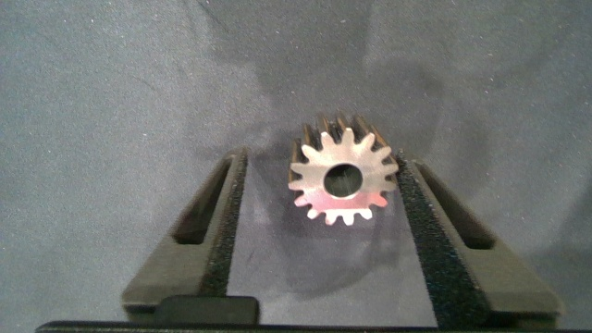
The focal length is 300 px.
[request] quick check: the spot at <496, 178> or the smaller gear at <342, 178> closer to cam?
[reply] smaller gear at <342, 178>
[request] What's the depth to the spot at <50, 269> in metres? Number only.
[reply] 0.166
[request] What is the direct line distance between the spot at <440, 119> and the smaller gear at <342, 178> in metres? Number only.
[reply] 0.052
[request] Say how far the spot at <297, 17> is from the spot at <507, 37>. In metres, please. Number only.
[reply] 0.083
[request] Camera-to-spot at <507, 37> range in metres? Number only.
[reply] 0.118
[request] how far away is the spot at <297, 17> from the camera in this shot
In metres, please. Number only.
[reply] 0.112
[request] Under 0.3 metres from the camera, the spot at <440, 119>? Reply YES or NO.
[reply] YES.
